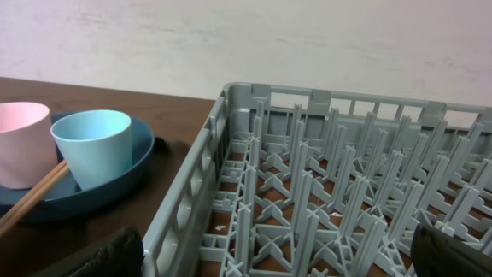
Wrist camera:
<question>When packing items in order from the camera's right side to its left side, would the gripper be packed before the blue cup @ (101,164)?</question>
<answer>yes</answer>
<question>If I tell someone standing where the camera is to look left of the blue cup @ (101,164) to find the pink cup @ (27,143), is that correct advice?</question>
<answer>yes</answer>
<question>If an object sitting exactly at the photo's centre swapped places with the pink cup @ (27,143), which way would that object move, left or right?</question>
<answer>left</answer>
